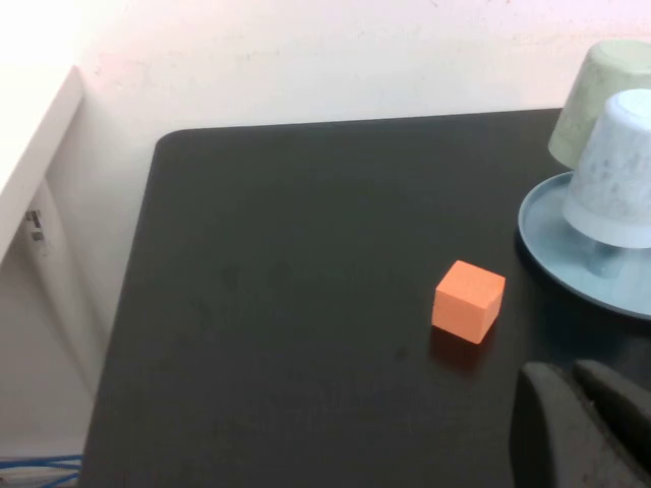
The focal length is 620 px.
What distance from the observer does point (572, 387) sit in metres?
0.101

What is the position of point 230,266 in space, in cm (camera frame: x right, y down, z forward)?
(-7.2, 1.3, 45.6)

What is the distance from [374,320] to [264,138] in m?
0.257

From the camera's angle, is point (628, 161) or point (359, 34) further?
point (359, 34)

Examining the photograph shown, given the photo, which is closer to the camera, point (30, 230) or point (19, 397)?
point (30, 230)

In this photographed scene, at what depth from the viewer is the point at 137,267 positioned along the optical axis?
0.459 meters

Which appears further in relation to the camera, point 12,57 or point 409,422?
point 12,57

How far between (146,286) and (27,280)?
31.3 centimetres

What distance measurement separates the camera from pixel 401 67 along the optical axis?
1.936 feet

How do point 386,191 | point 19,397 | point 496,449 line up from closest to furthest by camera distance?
point 496,449 < point 386,191 < point 19,397

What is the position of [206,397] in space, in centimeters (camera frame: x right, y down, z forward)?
(-7.2, 8.8, 36.9)

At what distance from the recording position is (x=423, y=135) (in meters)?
0.594

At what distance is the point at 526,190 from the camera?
0.522 m

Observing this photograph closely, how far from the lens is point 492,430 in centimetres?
34.9

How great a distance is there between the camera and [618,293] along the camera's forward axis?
0.427 metres

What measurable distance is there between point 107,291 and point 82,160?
0.183m

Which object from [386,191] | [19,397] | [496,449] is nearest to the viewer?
[496,449]

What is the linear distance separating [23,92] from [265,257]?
0.853ft

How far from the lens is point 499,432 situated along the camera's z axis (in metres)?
0.348

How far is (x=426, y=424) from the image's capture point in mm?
352

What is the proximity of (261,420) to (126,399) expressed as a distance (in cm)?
8.3

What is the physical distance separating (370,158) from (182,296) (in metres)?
0.226

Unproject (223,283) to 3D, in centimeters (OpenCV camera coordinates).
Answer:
(-7.5, 2.4, 44.3)
